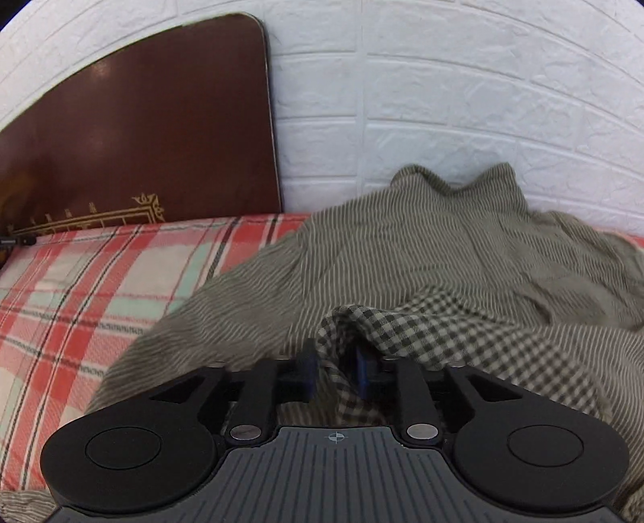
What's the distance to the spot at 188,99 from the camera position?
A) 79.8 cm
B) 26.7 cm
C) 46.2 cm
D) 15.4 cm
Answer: B) 26.7 cm
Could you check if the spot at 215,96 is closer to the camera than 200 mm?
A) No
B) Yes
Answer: A) No
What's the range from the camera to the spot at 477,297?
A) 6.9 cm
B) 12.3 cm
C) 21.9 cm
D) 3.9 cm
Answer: C) 21.9 cm
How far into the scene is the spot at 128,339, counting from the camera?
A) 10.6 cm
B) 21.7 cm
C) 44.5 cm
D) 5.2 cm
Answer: B) 21.7 cm
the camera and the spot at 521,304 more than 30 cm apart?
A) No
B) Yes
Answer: A) No
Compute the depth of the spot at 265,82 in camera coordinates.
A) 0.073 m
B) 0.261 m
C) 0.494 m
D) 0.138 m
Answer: B) 0.261 m
